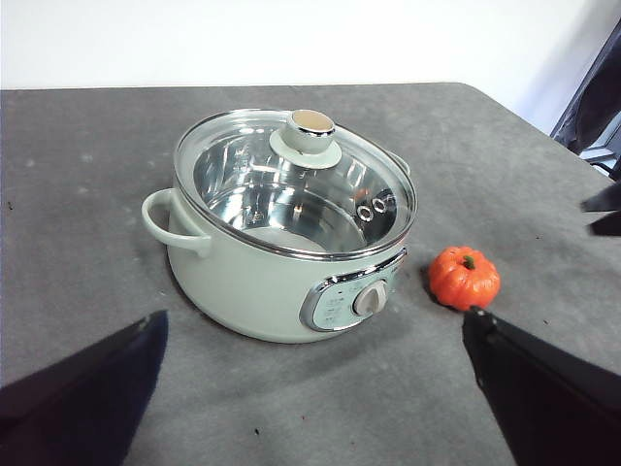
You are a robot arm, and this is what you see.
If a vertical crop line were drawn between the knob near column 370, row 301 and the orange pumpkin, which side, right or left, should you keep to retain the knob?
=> left
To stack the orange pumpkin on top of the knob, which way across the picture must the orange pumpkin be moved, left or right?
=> left
